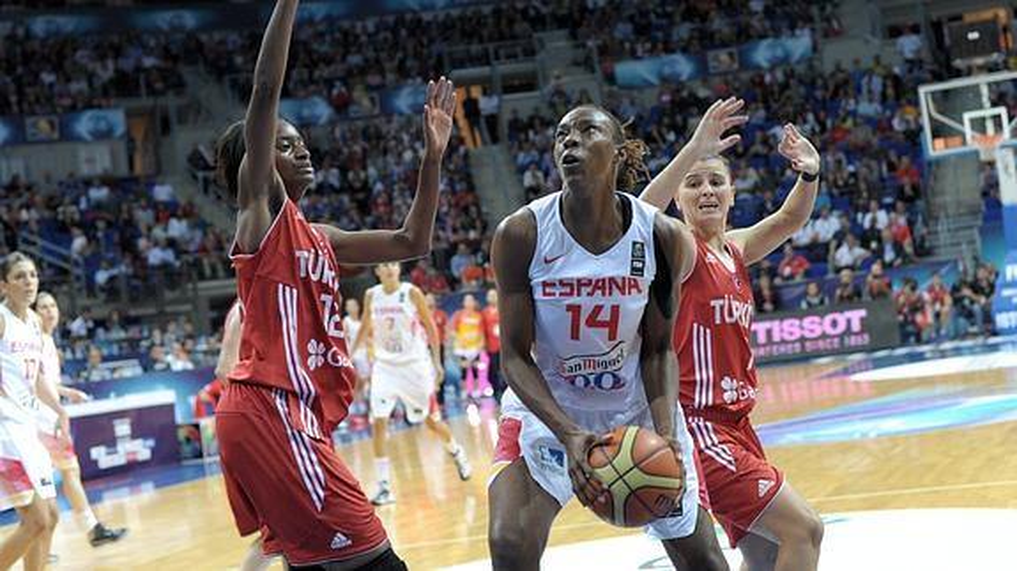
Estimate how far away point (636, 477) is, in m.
3.889
